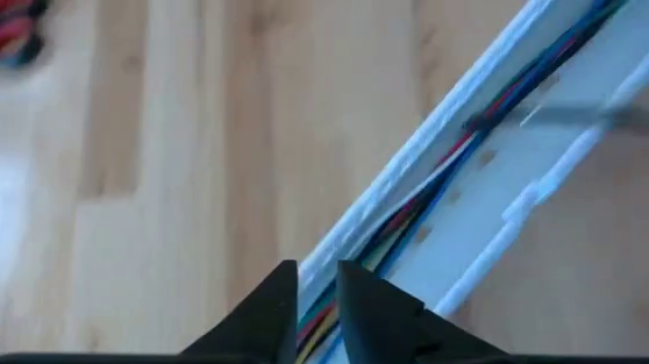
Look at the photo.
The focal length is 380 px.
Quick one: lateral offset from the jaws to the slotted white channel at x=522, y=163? right: 109 millimeters
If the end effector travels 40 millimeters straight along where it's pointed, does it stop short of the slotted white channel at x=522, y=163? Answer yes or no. yes
